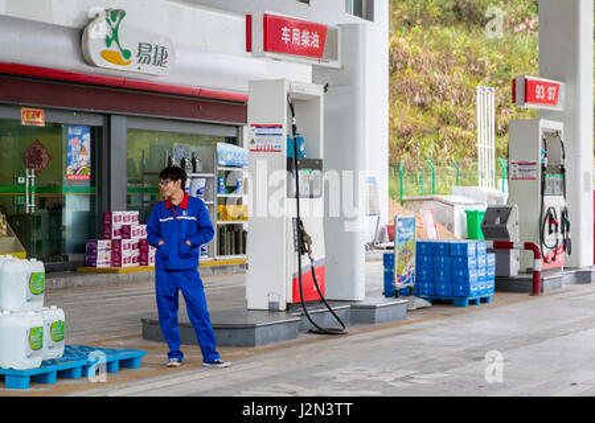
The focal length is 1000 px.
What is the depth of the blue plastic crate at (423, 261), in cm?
1475.0
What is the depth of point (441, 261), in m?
14.62
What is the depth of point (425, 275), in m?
14.88
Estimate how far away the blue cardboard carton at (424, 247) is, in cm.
1473.4
